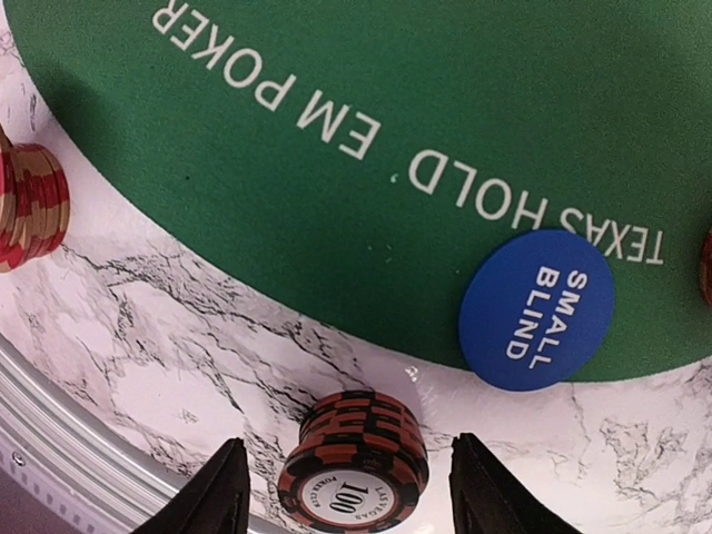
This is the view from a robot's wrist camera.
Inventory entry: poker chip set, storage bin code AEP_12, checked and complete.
> Point [290, 361] — depth? A rough figure will do. Tell me briefly.
Close to 111 mm.
> Range to point [378, 141]? A rough figure will do. Answer in a sentence.
It's 89 mm away.
> Which has more distance from the camera: the green mat at [334, 167] or the marble table at [145, 367]? Answer in a sentence.
The marble table sits farther back.
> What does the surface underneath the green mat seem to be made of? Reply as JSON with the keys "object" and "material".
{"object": "surface under the green mat", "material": "marble or a marble-look material"}
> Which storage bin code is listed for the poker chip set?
The poker chip set is listed under storage bin code AEP_12.
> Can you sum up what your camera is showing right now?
A green poker mat lies on a white marbled surface with a blue marker disc on its edge, stacks of chips around it, and dark gripper fingers at the bottom of the view.
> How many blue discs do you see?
Just one.
> Judge whether the blue disc at [537, 309] lies more than 120 mm away from the camera. Answer yes or no.
no
